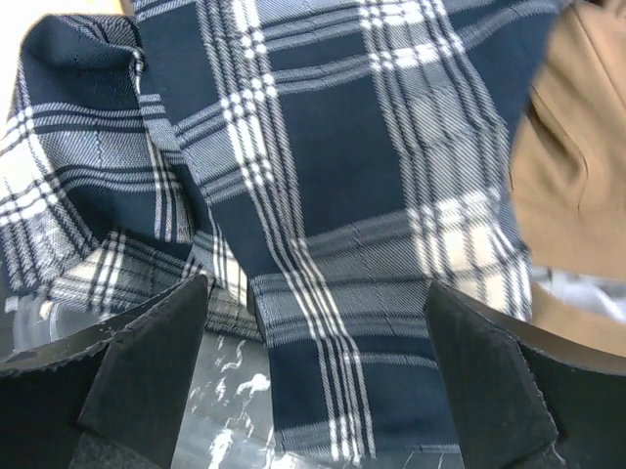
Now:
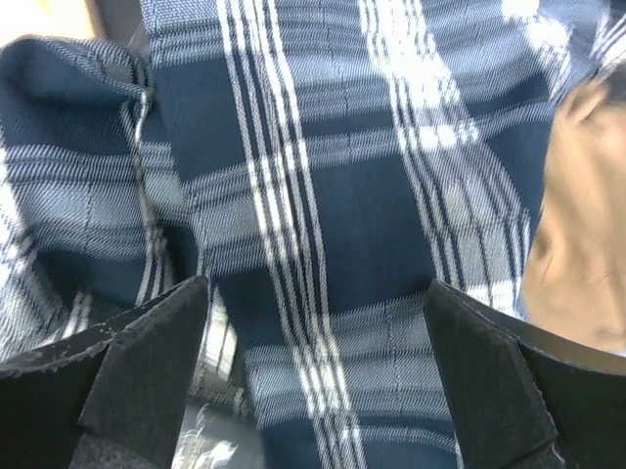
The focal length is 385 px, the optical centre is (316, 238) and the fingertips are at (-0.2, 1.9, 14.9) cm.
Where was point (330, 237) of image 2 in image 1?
[301, 163]
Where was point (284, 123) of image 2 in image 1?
[251, 59]
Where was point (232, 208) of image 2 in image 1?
[213, 143]
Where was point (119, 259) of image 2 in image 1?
[135, 196]
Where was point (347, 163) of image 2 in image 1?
[318, 90]
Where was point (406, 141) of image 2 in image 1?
[380, 63]
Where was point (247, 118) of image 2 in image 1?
[218, 58]
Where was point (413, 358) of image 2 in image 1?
[392, 281]
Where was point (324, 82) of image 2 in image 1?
[290, 15]
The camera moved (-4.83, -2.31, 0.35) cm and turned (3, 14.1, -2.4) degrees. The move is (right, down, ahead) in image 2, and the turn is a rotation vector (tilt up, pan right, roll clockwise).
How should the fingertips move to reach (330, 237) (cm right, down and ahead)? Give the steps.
Same point in image 1: (301, 163)
Lens distortion: small
Corrected for the turn = (301, 163) rotated by (-3, -14.1, 2.4) degrees = (207, 179)
Parallax in x = 207 - 330 = -123 px
Pixels from centre = 207 - 316 = -109 px
Depth = (focal length × move right - pixels from centre × move ahead) / parallax = (385 × (-4.83) - (-109) × 0.35) / (-123) = (-1859.55 - (-38.15)) / (-123) = -1821.4 / (-123) = 14.8 cm
Right of the camera = (x - centre x) × depth / focal length = (330 - 316) × 14.8 / 385 = 0.5 cm
Down from the camera = (y - centre y) × depth / focal length = (237 - 238) × 14.8 / 385 = 0.0 cm
From the fingertips = (right, down, depth) - fingertips = (0.5, 0.0, 14.8) - (-0.2, 1.9, 14.9) = (0.7, -1.9, -0.1) cm
Is that point where the fingertips would close? maybe
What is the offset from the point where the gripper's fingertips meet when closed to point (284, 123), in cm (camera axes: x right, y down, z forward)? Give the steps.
Same point in image 1: (251, 59)
Lens distortion: small
Corrected for the turn = (251, 59) rotated by (-3, -14.1, 2.4) degrees = (158, 66)
Parallax in x = 158 - 284 = -126 px
Pixels from centre = 158 - 316 = -158 px
Depth = (focal length × move right - pixels from centre × move ahead) / parallax = (385 × (-4.83) - (-158) × 0.35) / (-126) = (-1859.55 - (-55.3)) / (-126) = -1804.25 / (-126) = 14.3 cm
Right of the camera = (x - centre x) × depth / focal length = (284 - 316) × 14.3 / 385 = -1.2 cm
Down from the camera = (y - centre y) × depth / focal length = (123 - 238) × 14.3 / 385 = -4.3 cm
From the fingertips = (right, down, depth) - fingertips = (-1.2, -4.3, 14.3) - (-0.2, 1.9, 14.9) = (-1.0, -6.2, -0.6) cm
Is that point where the fingertips would close? no
